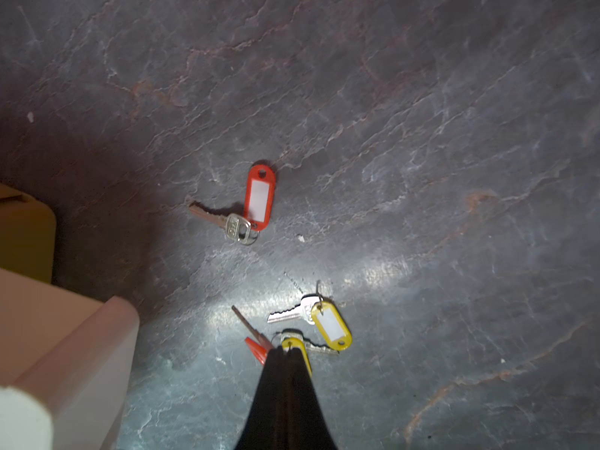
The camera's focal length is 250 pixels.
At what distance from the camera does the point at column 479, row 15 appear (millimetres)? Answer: 161 mm
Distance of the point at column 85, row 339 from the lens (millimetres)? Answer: 116 mm
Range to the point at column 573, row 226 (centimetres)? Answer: 19.4 cm
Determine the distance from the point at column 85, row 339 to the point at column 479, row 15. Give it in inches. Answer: 11.0 in
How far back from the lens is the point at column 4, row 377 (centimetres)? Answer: 9.1 cm
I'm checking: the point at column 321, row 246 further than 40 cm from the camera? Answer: no
